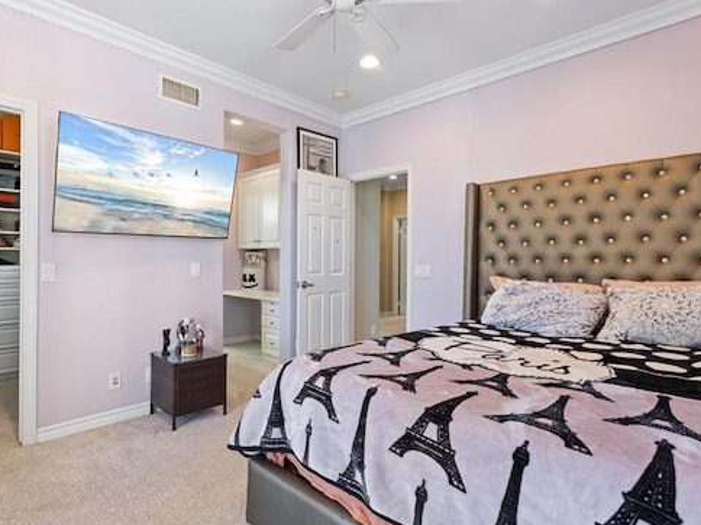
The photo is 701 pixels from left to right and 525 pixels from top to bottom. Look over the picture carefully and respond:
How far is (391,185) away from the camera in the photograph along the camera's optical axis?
720 cm

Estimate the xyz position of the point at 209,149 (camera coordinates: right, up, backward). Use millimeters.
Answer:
(-1135, 904, -3121)

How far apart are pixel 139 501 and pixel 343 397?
131cm

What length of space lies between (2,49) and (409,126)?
10.5 ft

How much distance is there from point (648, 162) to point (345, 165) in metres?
2.70

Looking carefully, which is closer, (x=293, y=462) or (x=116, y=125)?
(x=293, y=462)

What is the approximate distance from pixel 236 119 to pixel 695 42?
3.33 metres

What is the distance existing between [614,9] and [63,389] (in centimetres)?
429

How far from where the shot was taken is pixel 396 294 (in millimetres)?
8149

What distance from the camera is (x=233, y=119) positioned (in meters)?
3.72

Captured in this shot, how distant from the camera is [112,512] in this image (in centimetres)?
182

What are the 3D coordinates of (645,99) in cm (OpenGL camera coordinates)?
(189, 107, -277)

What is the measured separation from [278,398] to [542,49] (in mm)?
3091

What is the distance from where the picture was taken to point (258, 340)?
5619mm

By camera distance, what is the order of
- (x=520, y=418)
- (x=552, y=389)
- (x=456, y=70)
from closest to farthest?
(x=520, y=418) → (x=552, y=389) → (x=456, y=70)

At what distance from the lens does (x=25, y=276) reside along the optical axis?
238 centimetres

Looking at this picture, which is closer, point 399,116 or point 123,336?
point 123,336

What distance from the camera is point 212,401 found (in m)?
2.91

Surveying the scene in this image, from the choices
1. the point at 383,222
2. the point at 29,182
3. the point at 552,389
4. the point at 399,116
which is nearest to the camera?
the point at 552,389

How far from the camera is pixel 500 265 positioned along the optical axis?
10.9ft

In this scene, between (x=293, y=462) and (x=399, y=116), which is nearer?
(x=293, y=462)

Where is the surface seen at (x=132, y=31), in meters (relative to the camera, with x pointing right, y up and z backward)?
(-1.54, 1.63, -2.67)

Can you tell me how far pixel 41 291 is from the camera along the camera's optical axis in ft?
7.98
